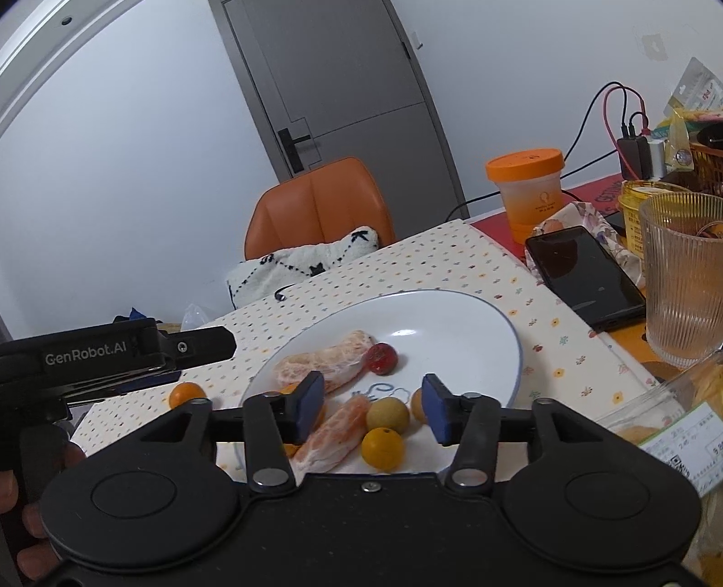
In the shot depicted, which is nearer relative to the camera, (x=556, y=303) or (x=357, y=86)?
(x=556, y=303)

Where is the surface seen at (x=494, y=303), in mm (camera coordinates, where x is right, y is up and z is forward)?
(125, -9, 305)

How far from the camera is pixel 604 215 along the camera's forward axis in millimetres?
380

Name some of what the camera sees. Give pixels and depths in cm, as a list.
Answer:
- dull yellow-green round fruit (387, 414): 20.1 cm
- small dark red berry-like fruit (381, 358): 26.4 cm

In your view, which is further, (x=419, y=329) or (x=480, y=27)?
(x=480, y=27)

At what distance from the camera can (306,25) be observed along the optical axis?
133.4 cm

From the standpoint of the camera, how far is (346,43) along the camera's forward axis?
1.401 metres

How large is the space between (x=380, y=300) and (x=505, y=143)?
3.675ft

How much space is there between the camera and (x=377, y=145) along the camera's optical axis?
1630mm

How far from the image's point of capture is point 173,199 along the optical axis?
1.597 m

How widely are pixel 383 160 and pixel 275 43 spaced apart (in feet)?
2.839

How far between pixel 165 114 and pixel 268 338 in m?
1.696

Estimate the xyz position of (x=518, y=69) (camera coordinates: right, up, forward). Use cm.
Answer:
(47.8, 69.9, 80.4)

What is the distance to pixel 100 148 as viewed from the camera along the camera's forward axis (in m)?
1.395

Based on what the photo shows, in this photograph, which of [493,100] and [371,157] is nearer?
[493,100]

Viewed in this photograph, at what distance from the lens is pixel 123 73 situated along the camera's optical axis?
1255 mm

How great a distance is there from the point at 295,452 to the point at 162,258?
187.6 centimetres

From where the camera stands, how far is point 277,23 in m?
1.305
